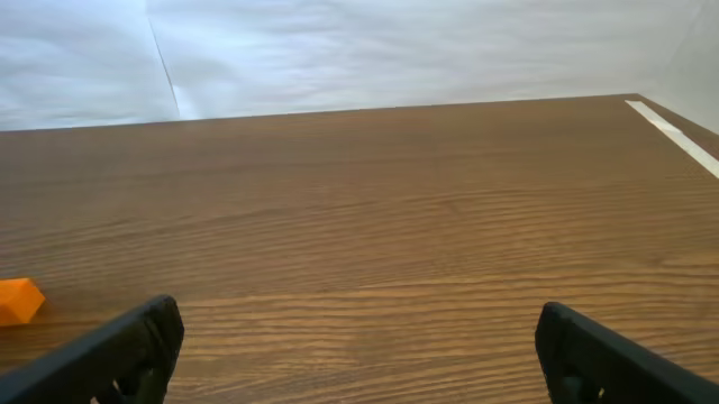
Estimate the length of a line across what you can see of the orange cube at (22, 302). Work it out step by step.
Actual size ≈ 3.6 cm
Edge pixels: (22, 278), (22, 323)
Size in the image = 323 - 278 = 45 px
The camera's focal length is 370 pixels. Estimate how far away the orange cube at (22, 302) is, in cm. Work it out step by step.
Distance = focal length * actual size / size in the image = 370 * 3.6 / 45 = 29.6 cm
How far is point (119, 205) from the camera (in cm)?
42.2
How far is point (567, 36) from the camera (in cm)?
58.6
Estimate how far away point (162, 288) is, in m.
0.322
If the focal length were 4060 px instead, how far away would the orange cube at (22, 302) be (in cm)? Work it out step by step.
Distance = focal length * actual size / size in the image = 4060 * 3.6 / 45 = 324.8 cm
